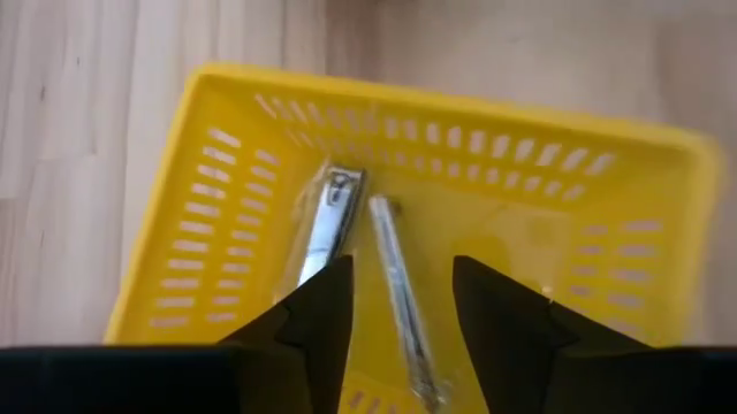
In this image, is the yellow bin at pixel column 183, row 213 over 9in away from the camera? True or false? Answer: false
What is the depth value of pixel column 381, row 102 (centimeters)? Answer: 10.9cm
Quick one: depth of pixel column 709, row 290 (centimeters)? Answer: 12.7cm
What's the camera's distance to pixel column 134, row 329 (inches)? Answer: 4.8in
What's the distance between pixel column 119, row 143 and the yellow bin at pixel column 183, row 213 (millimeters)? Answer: 111mm
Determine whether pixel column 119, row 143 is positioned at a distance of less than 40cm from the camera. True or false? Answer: true
